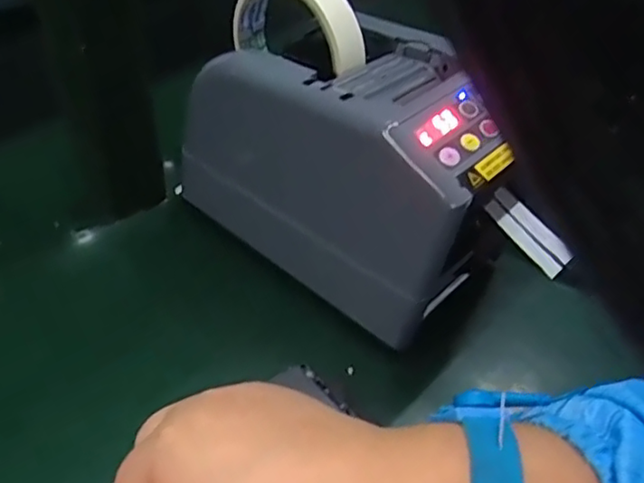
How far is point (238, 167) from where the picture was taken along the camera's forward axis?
0.376 metres

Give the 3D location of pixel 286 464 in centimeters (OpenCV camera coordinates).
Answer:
(-1.2, 7.4, 20.9)

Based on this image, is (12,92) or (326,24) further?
(12,92)

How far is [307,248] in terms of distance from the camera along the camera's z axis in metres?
0.364

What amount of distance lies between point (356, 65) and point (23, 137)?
2.643 feet

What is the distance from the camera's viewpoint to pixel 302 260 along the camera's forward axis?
1.219ft

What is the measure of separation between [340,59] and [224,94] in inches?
2.66

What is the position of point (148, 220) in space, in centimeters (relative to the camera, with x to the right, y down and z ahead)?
(-11.4, -1.4, 41.3)

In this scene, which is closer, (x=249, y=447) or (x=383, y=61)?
(x=249, y=447)

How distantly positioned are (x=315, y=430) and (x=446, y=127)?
15.4 centimetres

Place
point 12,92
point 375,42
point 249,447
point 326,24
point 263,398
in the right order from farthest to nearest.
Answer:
point 12,92
point 375,42
point 326,24
point 263,398
point 249,447

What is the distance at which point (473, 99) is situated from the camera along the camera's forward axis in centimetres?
30.7

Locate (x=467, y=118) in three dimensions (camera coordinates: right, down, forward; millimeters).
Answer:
(70, -60, 303)

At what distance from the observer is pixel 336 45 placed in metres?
0.337

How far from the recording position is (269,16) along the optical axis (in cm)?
39.7

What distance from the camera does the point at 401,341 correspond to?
1.132 feet

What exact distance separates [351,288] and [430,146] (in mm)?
101

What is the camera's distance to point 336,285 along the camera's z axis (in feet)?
1.178

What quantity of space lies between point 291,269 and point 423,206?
117 mm

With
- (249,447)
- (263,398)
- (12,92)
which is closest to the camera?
(249,447)

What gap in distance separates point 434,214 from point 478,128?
0.049 metres

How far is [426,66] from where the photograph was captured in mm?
354
